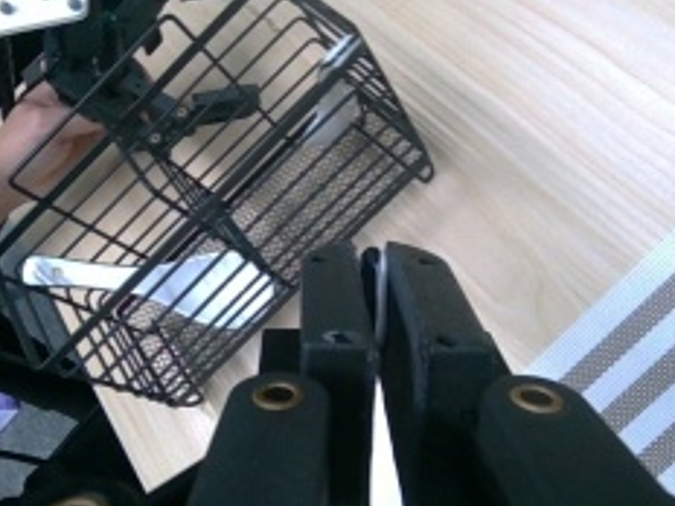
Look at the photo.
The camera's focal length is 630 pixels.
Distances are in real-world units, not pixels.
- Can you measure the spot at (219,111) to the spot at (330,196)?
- It comes to 3.3 in.
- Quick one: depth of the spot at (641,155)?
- Roughly 13.0 in.
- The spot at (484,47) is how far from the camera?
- Roughly 15.2 in from the viewpoint.
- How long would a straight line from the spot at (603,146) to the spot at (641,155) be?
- That's roughly 0.7 in.
